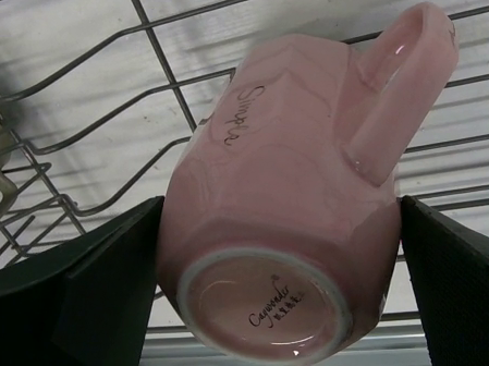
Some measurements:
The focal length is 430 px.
In the real world, how wide is the pink mug (inches)? -> 2.5 inches
What is the true length of the pink mug, not its size in pixels (inches)? -> 4.5 inches
Which one is more in the foreground, the handle seen at [408, 64] or the pink mug? -> the pink mug
